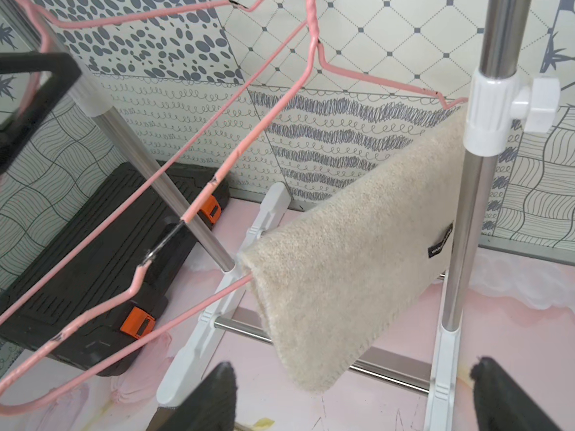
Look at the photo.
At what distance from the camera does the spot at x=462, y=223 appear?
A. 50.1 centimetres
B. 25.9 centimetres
B
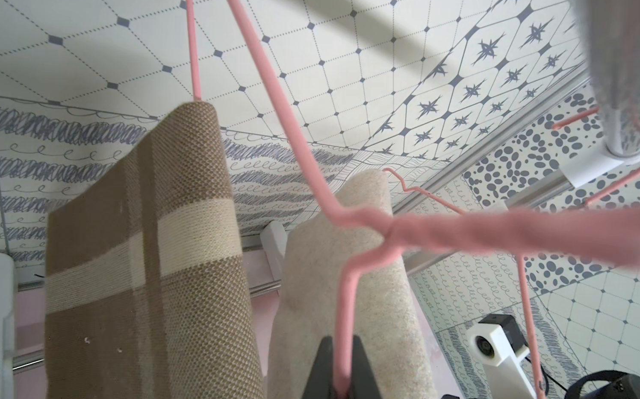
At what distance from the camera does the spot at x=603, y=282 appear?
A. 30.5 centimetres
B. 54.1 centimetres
B
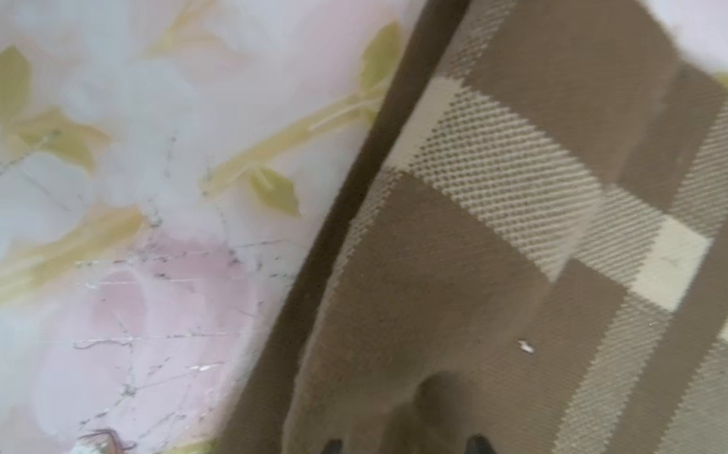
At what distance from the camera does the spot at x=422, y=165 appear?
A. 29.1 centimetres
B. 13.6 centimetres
B
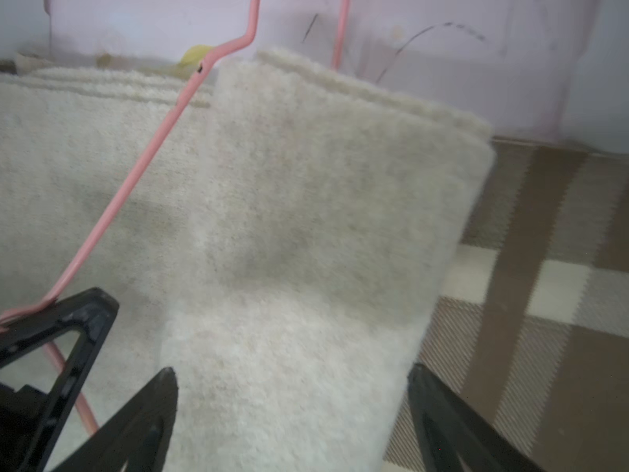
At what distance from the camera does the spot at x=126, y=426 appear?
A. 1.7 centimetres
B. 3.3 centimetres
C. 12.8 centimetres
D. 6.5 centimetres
D
